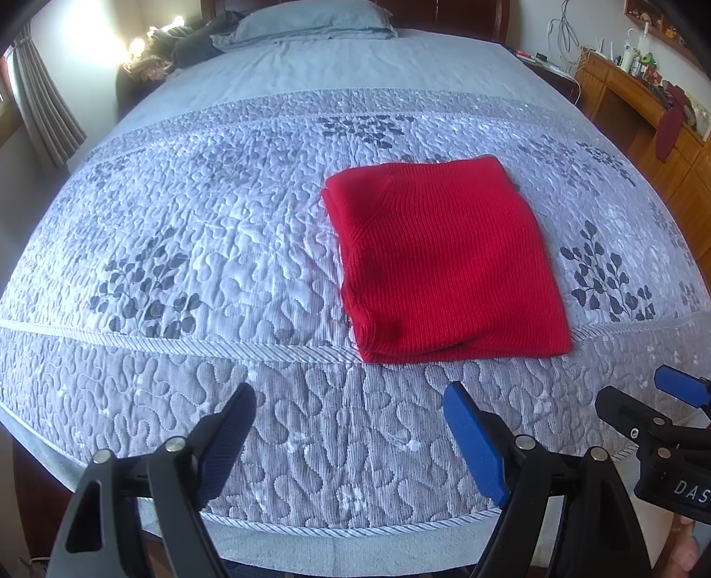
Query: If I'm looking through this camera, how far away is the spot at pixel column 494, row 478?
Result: Around 6.4 centimetres
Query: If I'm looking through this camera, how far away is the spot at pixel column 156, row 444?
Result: Around 18.2 centimetres
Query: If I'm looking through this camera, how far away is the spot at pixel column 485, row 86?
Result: Around 59.9 centimetres
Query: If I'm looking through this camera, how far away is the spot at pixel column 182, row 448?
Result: Around 6.5 centimetres
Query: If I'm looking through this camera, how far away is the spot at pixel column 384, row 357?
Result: Around 22.2 centimetres
